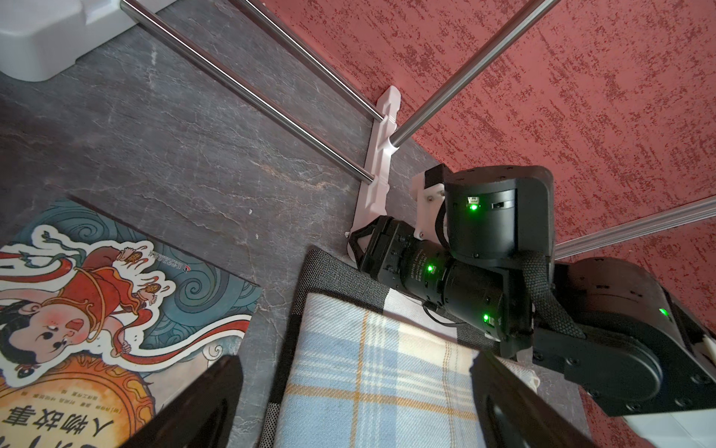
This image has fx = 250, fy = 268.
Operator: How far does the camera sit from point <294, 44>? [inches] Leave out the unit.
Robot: 18.0
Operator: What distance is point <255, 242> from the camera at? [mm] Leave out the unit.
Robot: 283
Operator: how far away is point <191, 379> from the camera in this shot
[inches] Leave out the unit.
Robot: 8.1
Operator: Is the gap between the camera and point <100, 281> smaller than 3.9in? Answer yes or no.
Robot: No
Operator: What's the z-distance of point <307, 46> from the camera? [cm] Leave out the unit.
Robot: 48.1
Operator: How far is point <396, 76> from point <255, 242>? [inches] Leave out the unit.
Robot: 17.6
